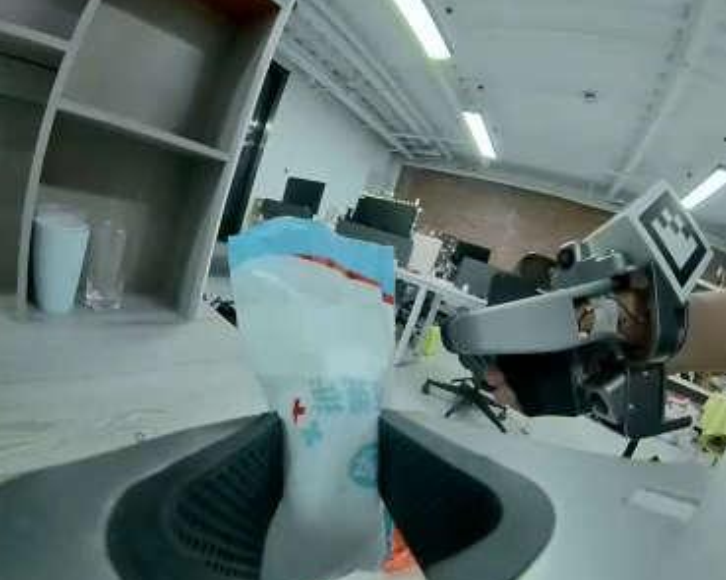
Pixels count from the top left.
In terms of depth, which comes first from the camera: the spot at x=323, y=144 or the spot at x=591, y=118?
A) the spot at x=591, y=118
B) the spot at x=323, y=144
A
From this vantage point, how far off is the spot at x=252, y=211?
A) 7.6 meters
B) 16.1 meters
C) 3.5 meters
D) 1.7 meters
C
Distance of the spot at x=315, y=303 relative to the spot at x=323, y=144?
A) 8.7 meters
B) 4.5 meters
B
Given the spot at x=416, y=42 and the spot at x=117, y=191, return the one closer to the camera.
A) the spot at x=416, y=42
B) the spot at x=117, y=191
B
